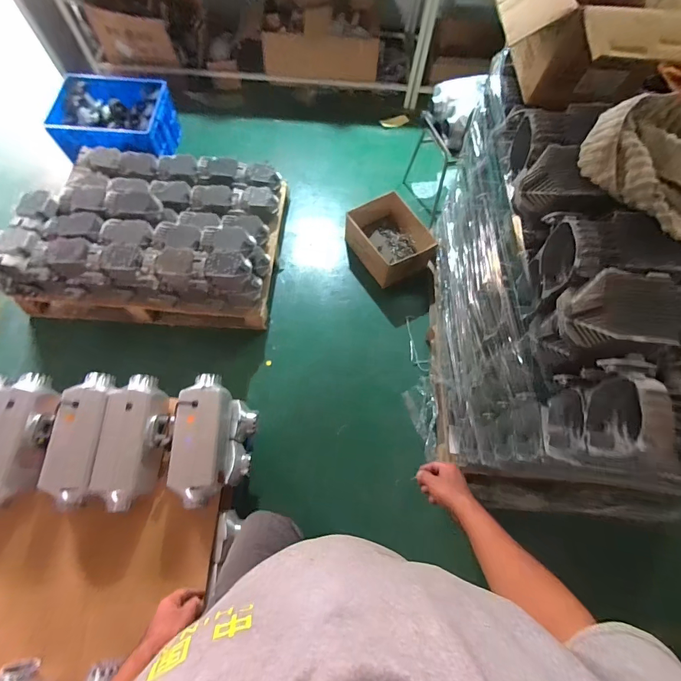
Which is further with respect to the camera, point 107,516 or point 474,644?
point 107,516

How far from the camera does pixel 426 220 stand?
6.298 ft

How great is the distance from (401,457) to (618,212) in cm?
121.3

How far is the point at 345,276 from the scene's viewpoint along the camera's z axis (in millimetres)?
1808

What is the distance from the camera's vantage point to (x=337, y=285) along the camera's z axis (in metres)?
1.784

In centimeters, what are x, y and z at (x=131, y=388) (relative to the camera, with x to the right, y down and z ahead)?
(-66.4, 15.3, 111.0)

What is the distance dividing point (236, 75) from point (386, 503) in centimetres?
274.3

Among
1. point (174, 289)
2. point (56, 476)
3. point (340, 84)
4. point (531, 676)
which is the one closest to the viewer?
point (531, 676)

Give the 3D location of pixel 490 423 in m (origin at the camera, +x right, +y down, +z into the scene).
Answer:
(0.402, 0.223, 0.936)

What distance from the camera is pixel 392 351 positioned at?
1.679m

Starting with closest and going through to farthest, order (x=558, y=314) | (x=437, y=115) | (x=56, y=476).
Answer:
1. (x=558, y=314)
2. (x=56, y=476)
3. (x=437, y=115)

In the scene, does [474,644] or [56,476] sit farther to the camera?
[56,476]

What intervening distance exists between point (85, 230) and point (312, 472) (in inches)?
55.24

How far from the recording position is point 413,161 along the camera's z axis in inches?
80.06

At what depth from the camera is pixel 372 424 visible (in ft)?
5.343

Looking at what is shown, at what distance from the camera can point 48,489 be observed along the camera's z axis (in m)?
0.985

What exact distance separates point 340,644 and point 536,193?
2.497 ft

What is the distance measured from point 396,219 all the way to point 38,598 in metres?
1.936

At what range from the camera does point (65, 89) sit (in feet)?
6.115

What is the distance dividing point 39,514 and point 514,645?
132.2cm

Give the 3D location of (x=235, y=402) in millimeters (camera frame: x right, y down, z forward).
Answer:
(-373, 222, 1242)

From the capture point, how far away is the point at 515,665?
0.207 meters

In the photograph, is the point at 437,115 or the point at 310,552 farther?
the point at 437,115
